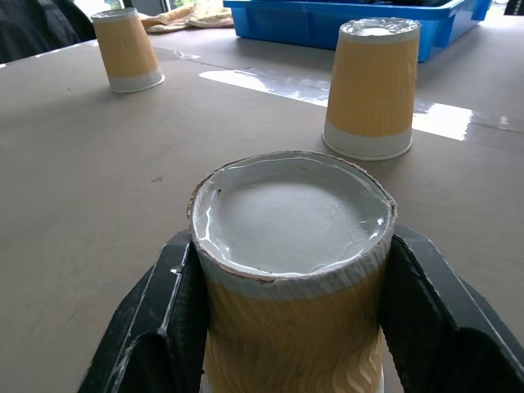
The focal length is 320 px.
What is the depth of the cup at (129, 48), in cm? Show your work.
Physical size ≈ 6.0 cm
Edges: (102, 56), (150, 43)
Size in the image = √((150 − 102)² + (56 − 43)²) = 50 px
Distance from the camera = focal length × physical size / size in the image = 320 × 6.0 / 50 = 38.4 cm
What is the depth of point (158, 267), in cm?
7.2
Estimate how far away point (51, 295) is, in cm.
17.5
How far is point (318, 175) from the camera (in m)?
0.098
